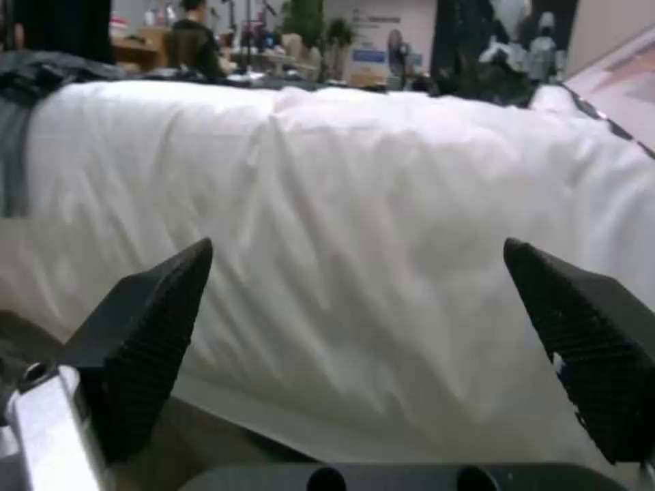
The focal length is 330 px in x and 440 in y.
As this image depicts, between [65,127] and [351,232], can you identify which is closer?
[351,232]

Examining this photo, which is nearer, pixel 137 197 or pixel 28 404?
pixel 28 404

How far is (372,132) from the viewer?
30.0 cm

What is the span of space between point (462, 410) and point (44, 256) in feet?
1.869

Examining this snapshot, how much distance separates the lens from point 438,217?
0.277 meters

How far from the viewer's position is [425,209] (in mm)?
280

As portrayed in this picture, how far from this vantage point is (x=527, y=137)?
0.274 m

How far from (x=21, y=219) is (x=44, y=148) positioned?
9.9 centimetres

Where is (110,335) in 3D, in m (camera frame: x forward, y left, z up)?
(0.075, 0.050, -0.016)

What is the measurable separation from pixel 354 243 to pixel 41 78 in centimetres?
49.4

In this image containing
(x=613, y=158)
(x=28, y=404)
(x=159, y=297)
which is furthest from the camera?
(x=613, y=158)

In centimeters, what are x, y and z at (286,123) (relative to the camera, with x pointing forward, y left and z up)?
(32.3, 4.1, 8.8)

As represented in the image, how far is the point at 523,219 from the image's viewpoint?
0.848ft

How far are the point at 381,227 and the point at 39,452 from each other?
25.6 centimetres

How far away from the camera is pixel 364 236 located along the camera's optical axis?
296mm

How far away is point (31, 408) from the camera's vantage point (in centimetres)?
6.2

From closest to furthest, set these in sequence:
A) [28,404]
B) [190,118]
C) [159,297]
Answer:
[28,404] < [159,297] < [190,118]

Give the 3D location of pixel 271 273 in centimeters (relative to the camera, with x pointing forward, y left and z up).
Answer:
(33.0, 5.7, -2.2)

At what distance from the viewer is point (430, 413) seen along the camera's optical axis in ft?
0.956

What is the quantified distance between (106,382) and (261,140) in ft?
0.913

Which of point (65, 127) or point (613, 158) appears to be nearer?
point (613, 158)

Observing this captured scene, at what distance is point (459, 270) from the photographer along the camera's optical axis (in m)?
0.271

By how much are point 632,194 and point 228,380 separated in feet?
1.266
